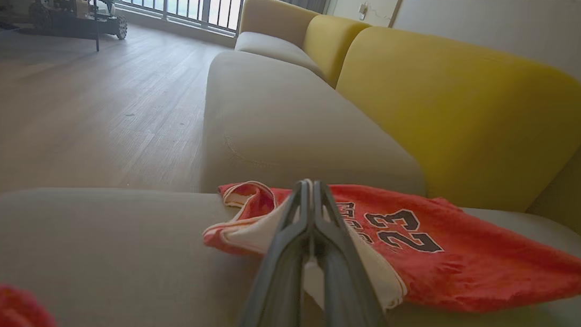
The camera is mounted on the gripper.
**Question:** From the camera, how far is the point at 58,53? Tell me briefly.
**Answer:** Somewhere near 1.72 metres.

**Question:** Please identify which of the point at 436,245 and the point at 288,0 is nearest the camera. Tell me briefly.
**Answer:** Closer: the point at 436,245

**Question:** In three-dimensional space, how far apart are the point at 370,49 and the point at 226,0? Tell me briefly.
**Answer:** About 2.85 metres apart.

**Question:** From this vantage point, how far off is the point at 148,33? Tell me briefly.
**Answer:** 2.90 metres from the camera.

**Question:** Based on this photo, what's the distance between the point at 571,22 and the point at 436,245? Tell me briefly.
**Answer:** roughly 0.90 metres

